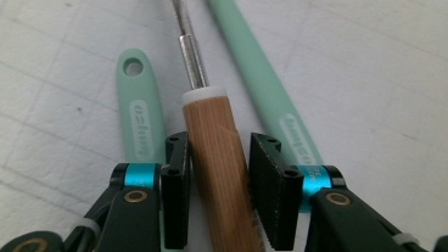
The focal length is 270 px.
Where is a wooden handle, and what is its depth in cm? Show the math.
Pixel: (214, 143)
Endpoints: (202, 200), (247, 191)
Apparent span = sqrt((247 - 202)^2 + (200 - 191)^2) = 46 px
Actual span ≈ 1.5 cm
Depth = focal length * actual span / apparent span = 270 * 1.5 / 46 = 8.8 cm
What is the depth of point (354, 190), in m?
0.113
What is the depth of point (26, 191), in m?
0.109
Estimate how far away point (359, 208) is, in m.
0.063
